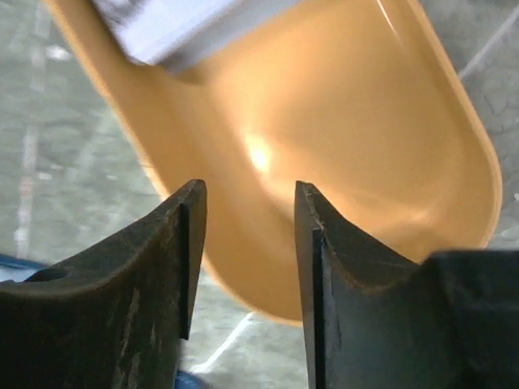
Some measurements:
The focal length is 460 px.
The distance from the gripper fingertips to the tray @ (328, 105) is what? Answer: Approximately 5.1 centimetres.
